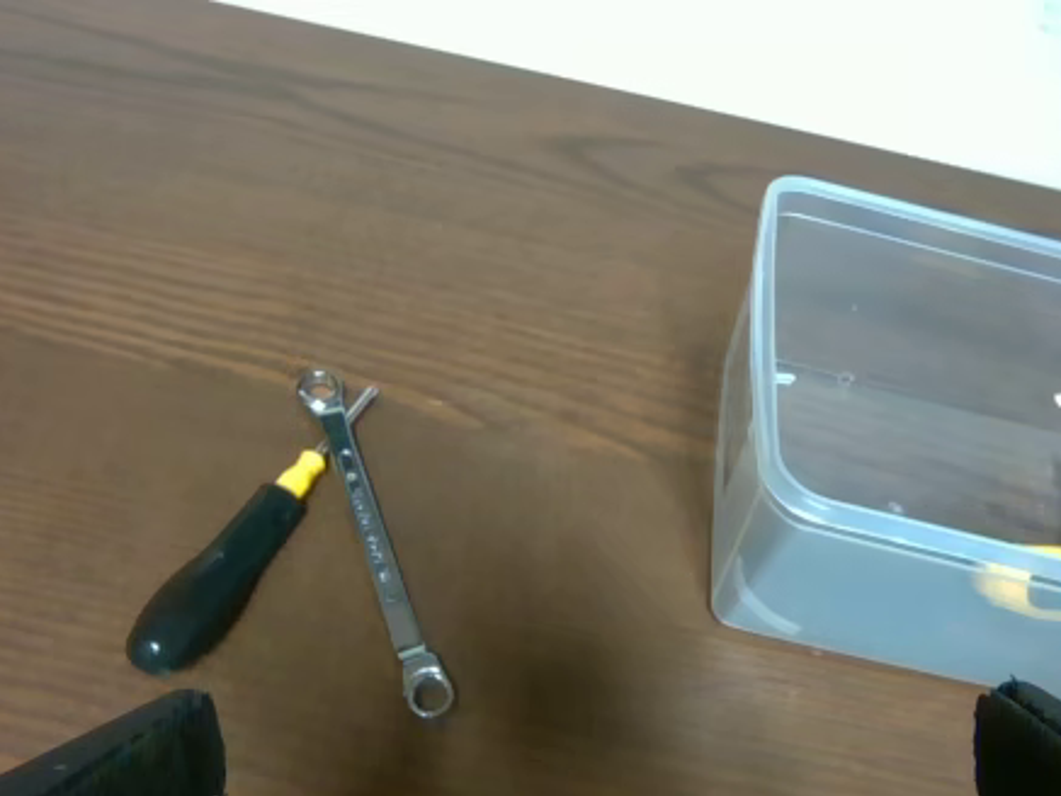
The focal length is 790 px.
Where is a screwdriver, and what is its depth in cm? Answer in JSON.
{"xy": [190, 615], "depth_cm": 26.5}
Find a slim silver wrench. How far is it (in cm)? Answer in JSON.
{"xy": [428, 683], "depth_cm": 27.5}
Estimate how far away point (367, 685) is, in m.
0.274
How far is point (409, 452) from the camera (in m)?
0.348
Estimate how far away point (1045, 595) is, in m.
0.245
